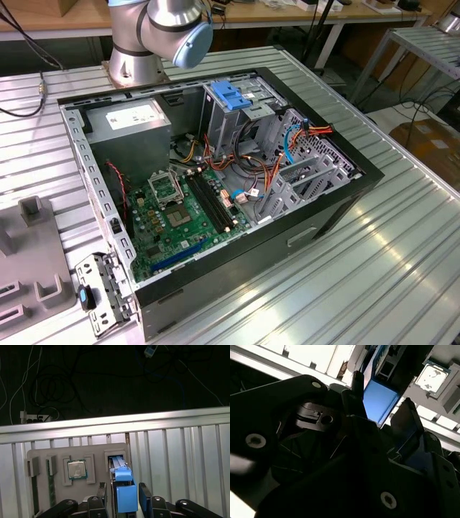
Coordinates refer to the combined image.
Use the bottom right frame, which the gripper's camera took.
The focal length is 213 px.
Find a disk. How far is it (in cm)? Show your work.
Location: (381, 406)
Opposite edges: (364, 393), (391, 410)
Apparent size = √((391 − 364)² + (410 − 393)²) = 32 px
True size ≈ 2.1 cm
Distance from the camera = focal length × true size / apparent size = 213 × 2.1 / 32 = 14.0 cm
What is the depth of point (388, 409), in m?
0.139
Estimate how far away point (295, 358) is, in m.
0.290
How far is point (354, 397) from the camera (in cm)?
11.8
